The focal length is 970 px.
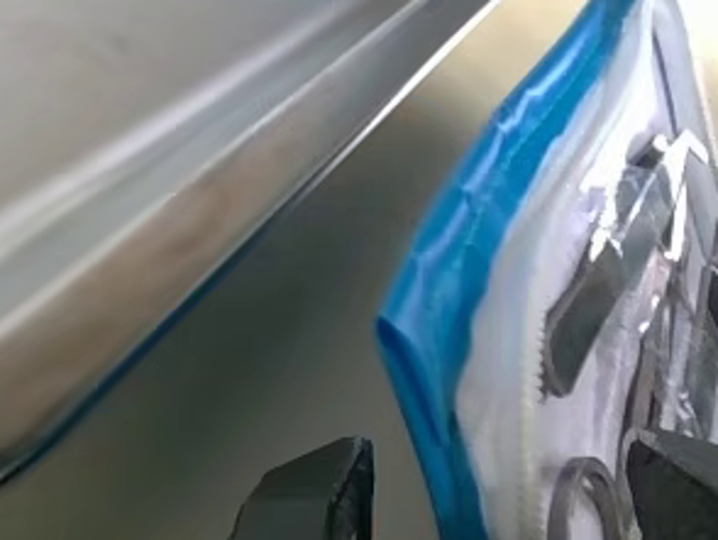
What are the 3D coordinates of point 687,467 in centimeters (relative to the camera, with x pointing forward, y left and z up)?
(8.2, -2.9, -1.7)

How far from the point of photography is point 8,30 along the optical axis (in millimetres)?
157

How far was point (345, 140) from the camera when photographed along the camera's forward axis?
0.144 meters

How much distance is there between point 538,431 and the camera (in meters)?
0.099

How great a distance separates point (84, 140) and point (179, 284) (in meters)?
0.052

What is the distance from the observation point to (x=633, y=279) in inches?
5.24

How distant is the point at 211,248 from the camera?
4.43 inches

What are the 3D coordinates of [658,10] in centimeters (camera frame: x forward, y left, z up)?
(16.2, -5.0, 4.3)

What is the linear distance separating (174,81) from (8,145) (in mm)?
38

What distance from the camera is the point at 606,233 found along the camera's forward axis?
12.6 cm

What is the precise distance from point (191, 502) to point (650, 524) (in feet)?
0.164

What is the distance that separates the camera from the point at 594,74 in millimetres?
137

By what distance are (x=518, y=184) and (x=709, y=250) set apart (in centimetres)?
7.4

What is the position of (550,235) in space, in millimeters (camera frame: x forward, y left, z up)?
(109, -22, 4)

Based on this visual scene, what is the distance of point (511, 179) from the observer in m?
0.111

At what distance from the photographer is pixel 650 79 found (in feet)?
0.499

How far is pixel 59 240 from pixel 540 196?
6.2 centimetres
